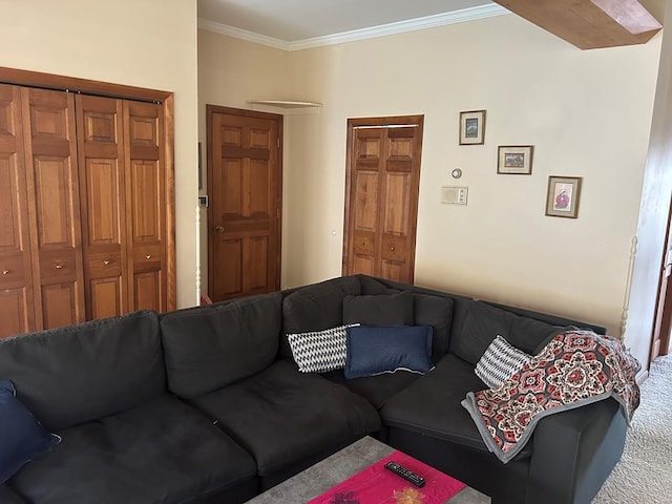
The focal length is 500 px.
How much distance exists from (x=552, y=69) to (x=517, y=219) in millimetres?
1092

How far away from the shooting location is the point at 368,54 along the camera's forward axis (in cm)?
464

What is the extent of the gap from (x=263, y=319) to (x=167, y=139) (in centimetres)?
176

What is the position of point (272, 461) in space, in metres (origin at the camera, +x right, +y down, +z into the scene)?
(-0.26, 0.86, 2.04)

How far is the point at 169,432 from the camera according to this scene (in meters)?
2.11

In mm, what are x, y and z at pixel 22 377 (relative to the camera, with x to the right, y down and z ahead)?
(-1280, 512, 2037)

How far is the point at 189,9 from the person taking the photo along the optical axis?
3725mm

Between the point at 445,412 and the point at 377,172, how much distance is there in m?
2.73

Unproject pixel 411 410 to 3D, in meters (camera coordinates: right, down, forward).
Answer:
(0.37, 0.78, 2.48)

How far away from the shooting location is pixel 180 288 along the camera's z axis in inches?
157

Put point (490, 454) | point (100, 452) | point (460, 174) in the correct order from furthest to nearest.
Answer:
point (460, 174) > point (490, 454) > point (100, 452)

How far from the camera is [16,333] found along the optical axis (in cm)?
323

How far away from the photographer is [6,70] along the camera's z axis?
9.77 ft

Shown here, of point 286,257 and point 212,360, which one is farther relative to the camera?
point 286,257

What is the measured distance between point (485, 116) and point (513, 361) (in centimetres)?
211

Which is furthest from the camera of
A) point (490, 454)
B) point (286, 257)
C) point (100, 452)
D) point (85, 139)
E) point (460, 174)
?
point (286, 257)

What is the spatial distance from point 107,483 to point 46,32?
275 centimetres

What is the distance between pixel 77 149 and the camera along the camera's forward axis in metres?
3.35

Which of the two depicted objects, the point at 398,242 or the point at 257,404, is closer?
the point at 257,404

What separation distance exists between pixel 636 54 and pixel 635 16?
0.55m

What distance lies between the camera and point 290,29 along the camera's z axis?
15.3 ft

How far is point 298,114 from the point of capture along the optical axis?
208 inches

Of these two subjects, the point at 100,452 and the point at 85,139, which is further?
the point at 85,139
